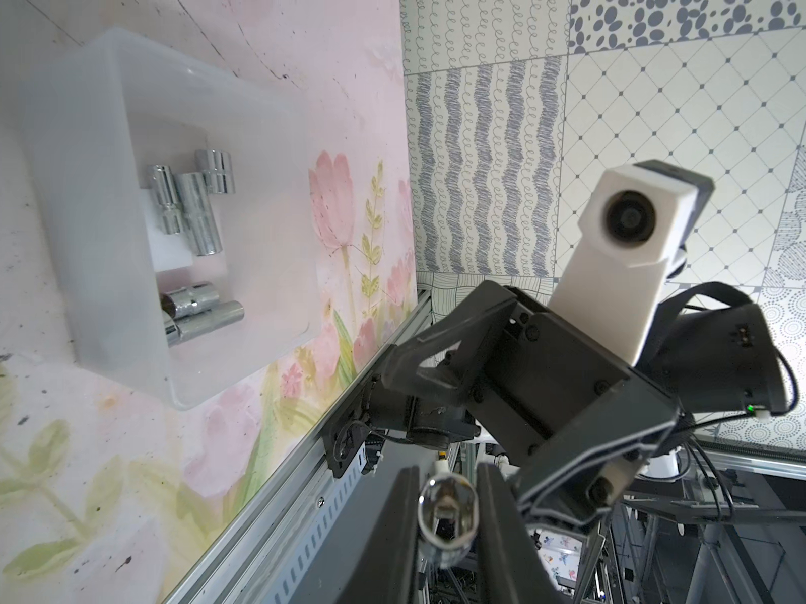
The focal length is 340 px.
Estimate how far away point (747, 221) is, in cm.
55.4
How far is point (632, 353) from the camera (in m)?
0.164
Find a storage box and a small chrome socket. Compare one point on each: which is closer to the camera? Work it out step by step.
Storage box: pixel (47, 130), depth ≈ 14.6 cm
Small chrome socket: pixel (447, 512), depth ≈ 7.5 cm
Comparison: 7.5 < 14.6
Answer: small chrome socket
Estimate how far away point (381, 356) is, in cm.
51.7
